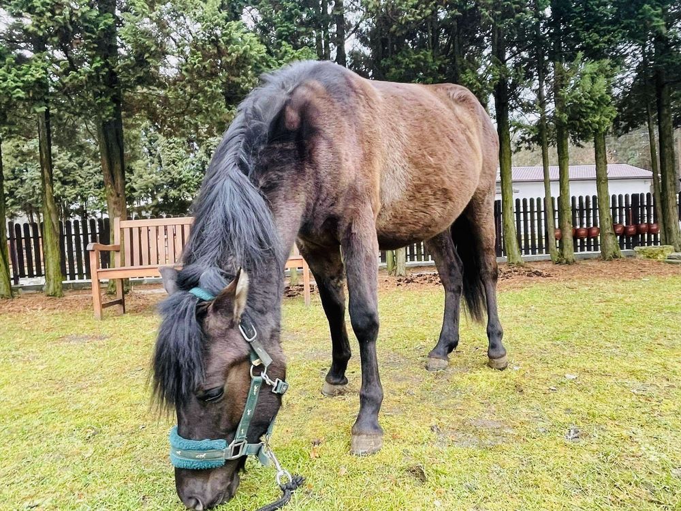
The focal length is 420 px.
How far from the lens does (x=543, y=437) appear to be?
7.03 feet

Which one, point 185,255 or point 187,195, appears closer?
point 185,255

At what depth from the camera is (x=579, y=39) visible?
8.27 m

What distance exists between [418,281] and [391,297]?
1.70m

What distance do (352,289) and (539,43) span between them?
28.6 feet

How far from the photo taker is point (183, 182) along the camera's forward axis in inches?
474

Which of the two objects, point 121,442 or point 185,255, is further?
point 121,442

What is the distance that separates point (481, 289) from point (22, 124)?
7.76m

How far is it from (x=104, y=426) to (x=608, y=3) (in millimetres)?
10212

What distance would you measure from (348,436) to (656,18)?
9.44m

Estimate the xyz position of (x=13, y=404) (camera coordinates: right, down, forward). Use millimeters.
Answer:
(-2213, 1009, 2857)

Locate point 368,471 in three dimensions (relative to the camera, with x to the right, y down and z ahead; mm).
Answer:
(126, 984, 1924)

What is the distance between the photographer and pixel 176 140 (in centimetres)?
1185

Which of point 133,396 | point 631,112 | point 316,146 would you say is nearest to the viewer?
point 316,146

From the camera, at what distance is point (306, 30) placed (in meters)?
7.33

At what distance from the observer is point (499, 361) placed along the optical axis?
3.24m

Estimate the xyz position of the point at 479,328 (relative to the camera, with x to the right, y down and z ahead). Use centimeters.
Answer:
(150, 78, 454)

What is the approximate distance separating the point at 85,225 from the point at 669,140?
44.8ft

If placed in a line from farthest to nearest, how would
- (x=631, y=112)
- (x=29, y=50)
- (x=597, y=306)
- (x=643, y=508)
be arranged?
(x=631, y=112) → (x=29, y=50) → (x=597, y=306) → (x=643, y=508)

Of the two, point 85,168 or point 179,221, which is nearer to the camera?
point 179,221

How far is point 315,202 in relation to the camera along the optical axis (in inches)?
86.7

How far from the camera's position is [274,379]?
5.55 ft

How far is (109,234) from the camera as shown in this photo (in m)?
10.1
